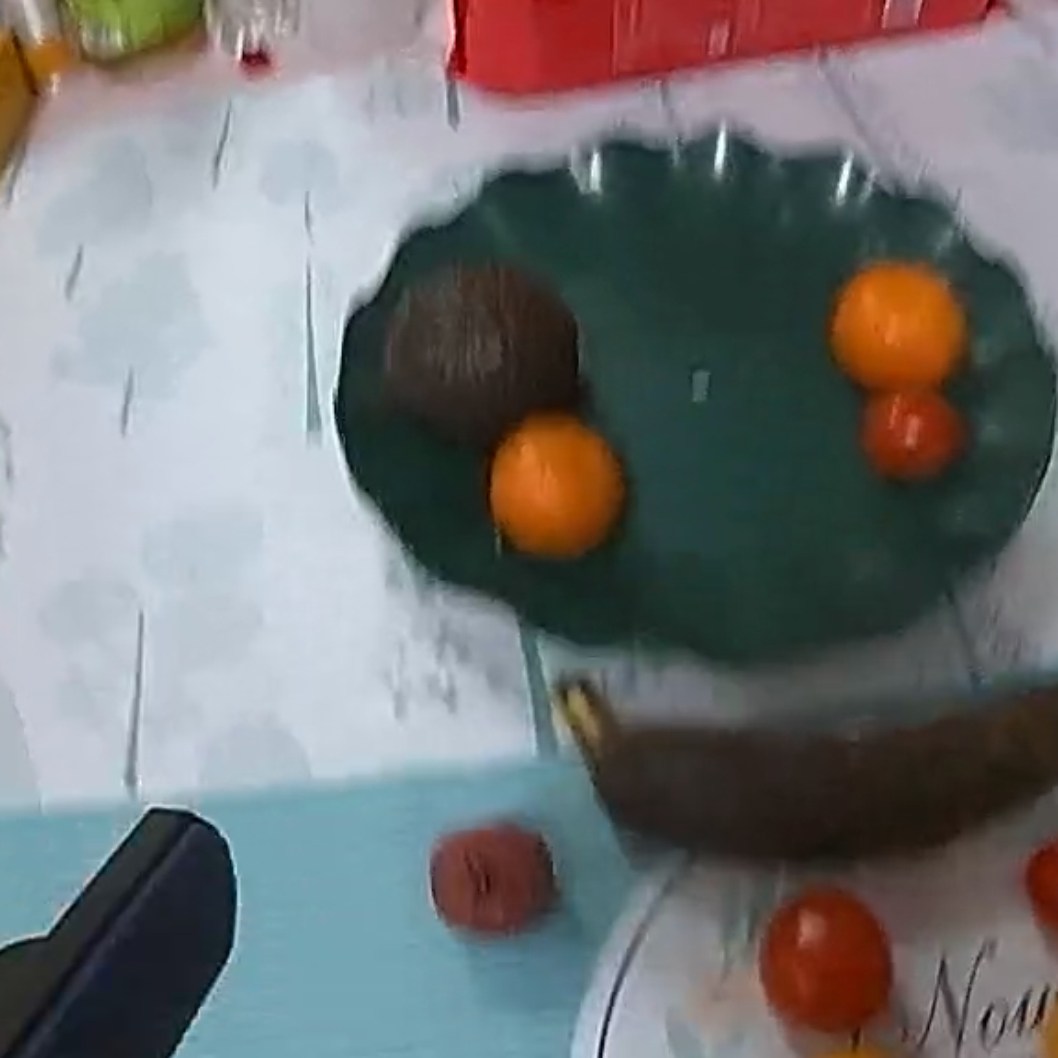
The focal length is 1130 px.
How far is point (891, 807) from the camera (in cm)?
27.2
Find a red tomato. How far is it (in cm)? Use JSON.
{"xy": [827, 954], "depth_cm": 25.1}
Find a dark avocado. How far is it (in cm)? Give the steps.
Pixel: (480, 348)
Edge pixels: (384, 356), (579, 356)
Span in pixels = 579 - 384 = 195 px
Actual span ≈ 6.0 cm
Distance = focal length × actual span / span in pixels = 1130 × 6.0 / 195 = 34.8 cm
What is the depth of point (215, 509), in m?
0.360
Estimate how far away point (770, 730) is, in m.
0.316
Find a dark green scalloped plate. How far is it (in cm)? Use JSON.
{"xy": [704, 256], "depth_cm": 42.8}
